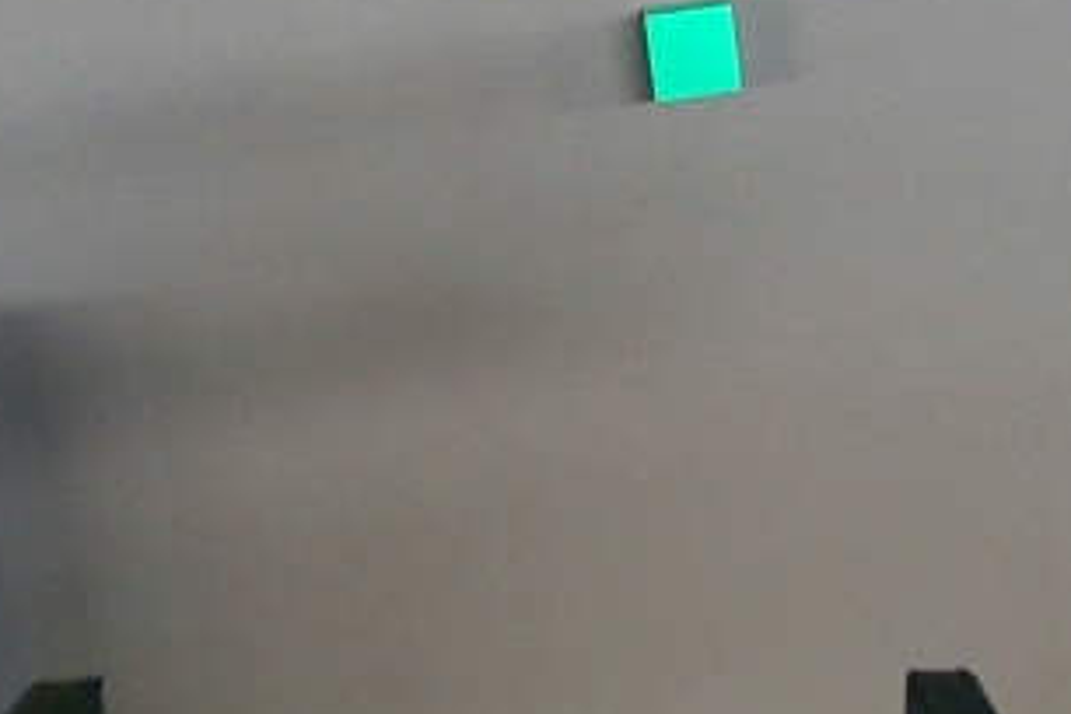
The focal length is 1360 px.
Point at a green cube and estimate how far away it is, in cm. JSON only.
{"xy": [687, 40], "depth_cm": 55.0}
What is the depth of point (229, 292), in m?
0.606
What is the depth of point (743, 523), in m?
0.629
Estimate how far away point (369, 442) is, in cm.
62.3
